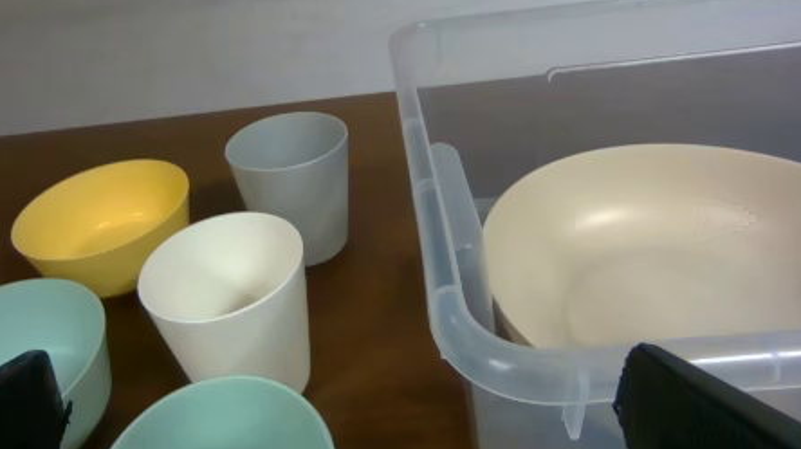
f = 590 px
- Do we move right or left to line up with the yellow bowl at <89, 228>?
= left
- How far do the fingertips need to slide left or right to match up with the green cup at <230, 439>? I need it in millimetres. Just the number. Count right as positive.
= -42
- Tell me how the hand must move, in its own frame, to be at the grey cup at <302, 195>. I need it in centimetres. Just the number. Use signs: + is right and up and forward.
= -2.6, -9.3, 23.6
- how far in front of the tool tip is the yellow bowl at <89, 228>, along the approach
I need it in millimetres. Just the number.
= 309
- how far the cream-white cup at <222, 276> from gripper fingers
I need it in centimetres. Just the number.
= 22.4
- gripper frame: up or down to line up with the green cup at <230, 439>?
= down
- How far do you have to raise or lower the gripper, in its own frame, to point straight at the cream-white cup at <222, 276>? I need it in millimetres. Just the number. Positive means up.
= -113
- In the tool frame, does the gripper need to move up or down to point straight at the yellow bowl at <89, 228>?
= down
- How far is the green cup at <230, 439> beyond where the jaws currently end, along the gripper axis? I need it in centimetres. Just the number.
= 7.9
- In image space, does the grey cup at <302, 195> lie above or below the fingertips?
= above
